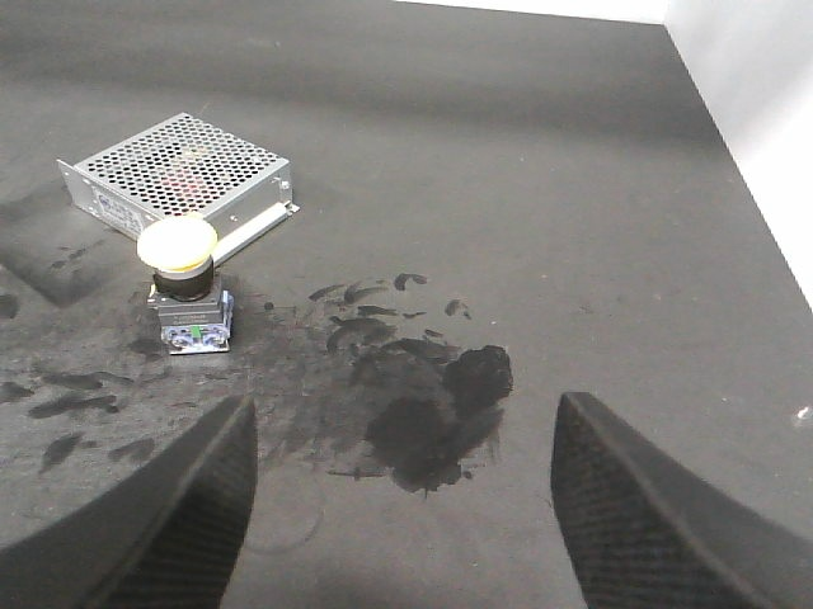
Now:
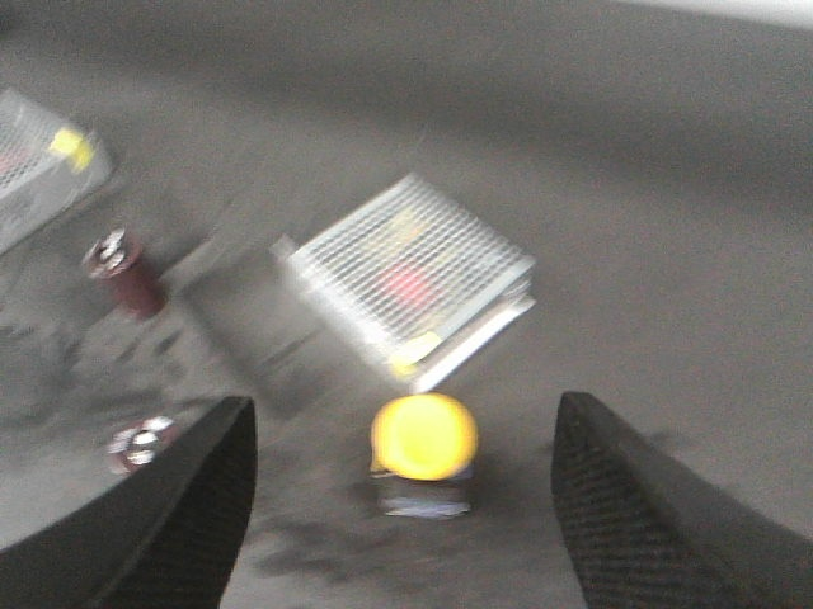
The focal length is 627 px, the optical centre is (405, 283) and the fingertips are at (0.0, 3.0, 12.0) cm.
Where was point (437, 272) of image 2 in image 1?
[207, 170]
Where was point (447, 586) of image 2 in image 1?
[220, 397]
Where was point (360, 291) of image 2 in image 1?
[135, 187]
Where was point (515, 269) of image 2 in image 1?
[275, 164]
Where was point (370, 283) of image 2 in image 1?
[145, 181]
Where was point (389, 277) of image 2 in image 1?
[163, 176]
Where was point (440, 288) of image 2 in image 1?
[209, 180]
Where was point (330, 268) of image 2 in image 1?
[108, 174]
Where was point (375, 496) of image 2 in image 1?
[155, 346]
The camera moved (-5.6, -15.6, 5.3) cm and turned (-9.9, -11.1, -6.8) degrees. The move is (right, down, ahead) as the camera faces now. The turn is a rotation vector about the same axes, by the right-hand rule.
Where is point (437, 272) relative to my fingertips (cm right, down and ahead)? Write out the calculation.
Match in image 1: (207, 170)
Lens distortion: small
Without the rotation = (207, 170) rotated by (9.9, 11.1, 6.8) degrees = (349, 44)
Parallax in y = 44 - 272 = -228 px
Pixels from centre = 44 - 283 = -239 px
Depth = (focal length × move down - pixels from centre × move ahead) / parallax = (627 × (-15.6) - (-239) × 5.3) / (-228) = (-9781.2 - (-1266.7)) / (-228) = -8514.5 / (-228) = 37.3 cm
Right of the camera = (x - centre x) × depth / focal length = (437 - 405) × 37.3 / 627 = 1.9 cm
Down from the camera = (y - centre y) × depth / focal length = (272 - 283) × 37.3 / 627 = -0.7 cm
From the fingertips = (right, down, depth) - fingertips = (1.9, -0.7, 37.3) - (0.0, 3.0, 12.0) = (1.9, -3.7, 25.3) cm
Between the fingers? no
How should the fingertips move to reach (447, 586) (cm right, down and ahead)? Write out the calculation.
Match in image 1: (220, 397)
Lens distortion: small
Without the rotation = (220, 397) rotated by (9.9, 11.1, 6.8) degrees = (343, 271)
Parallax in y = 271 - 586 = -315 px
Pixels from centre = 271 - 283 = -12 px
Depth = (focal length × move down - pixels from centre × move ahead) / parallax = (627 × (-15.6) - (-12) × 5.3) / (-315) = (-9781.2 - (-63.6)) / (-315) = -9717.6 / (-315) = 30.8 cm
Right of the camera = (x - centre x) × depth / focal length = (447 - 405) × 30.8 / 627 = 2.1 cm
Down from the camera = (y - centre y) × depth / focal length = (586 - 283) × 30.8 / 627 = 14.9 cm
From the fingertips = (right, down, depth) - fingertips = (2.1, 14.9, 30.8) - (0.0, 3.0, 12.0) = (2.1, 11.9, 18.8) cm
Between the fingers? no
